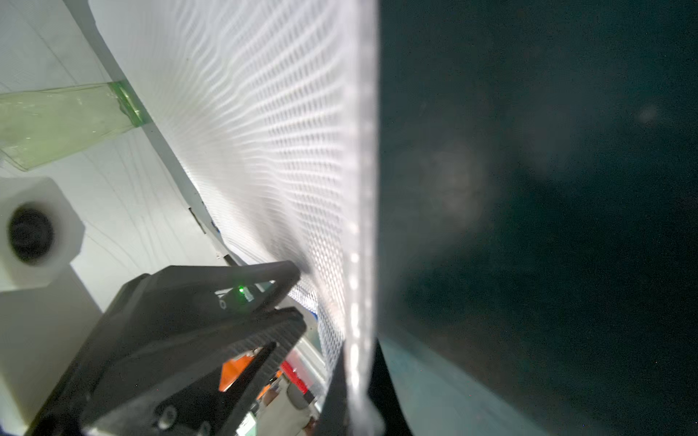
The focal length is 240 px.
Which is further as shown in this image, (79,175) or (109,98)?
(79,175)

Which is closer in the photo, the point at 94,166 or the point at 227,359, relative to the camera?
the point at 227,359

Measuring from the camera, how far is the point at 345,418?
0.062 m

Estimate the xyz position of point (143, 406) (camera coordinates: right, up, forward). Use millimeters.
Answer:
(-76, -65, 90)

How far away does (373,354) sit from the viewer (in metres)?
0.075

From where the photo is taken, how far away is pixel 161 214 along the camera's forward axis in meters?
0.565

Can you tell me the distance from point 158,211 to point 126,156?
12.4cm

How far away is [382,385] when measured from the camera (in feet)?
0.219

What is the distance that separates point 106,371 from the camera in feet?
0.289

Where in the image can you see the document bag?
(283, 151)

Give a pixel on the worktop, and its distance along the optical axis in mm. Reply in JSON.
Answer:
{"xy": [120, 193], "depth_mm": 503}

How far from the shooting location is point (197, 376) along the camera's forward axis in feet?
0.317

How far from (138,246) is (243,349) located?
0.625 m

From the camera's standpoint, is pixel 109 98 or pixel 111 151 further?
pixel 111 151

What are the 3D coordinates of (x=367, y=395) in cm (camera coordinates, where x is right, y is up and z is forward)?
(0.5, -4.4, 6.5)

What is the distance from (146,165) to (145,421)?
57.4cm

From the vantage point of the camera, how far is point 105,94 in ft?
1.161

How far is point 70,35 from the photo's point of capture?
38.9 centimetres

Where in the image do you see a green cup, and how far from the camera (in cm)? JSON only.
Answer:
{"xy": [64, 124], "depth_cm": 33.0}

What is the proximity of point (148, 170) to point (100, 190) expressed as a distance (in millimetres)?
86
